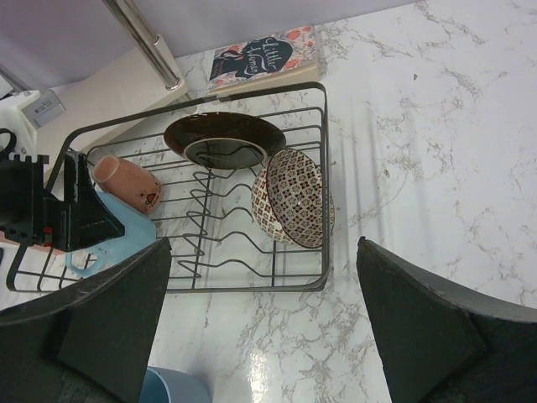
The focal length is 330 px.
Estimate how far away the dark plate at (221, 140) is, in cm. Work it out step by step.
Physical span ≈ 15.1 cm
Edge pixels: (165, 135), (284, 145)
Span in pixels = √((284 - 165)² + (145 - 135)²) = 119 px
Depth = focal length · physical span / span in pixels = 330 · 15.1 / 119 = 41.9 cm
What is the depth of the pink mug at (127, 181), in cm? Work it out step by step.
Physical span ≈ 10.4 cm
Edge pixels: (96, 164), (161, 201)
Span in pixels = √((161 - 96)² + (201 - 164)²) = 75 px
Depth = focal length · physical span / span in pixels = 330 · 10.4 / 75 = 45.8 cm
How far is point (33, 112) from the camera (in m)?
0.310
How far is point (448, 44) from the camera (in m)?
0.502
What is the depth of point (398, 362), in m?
0.104
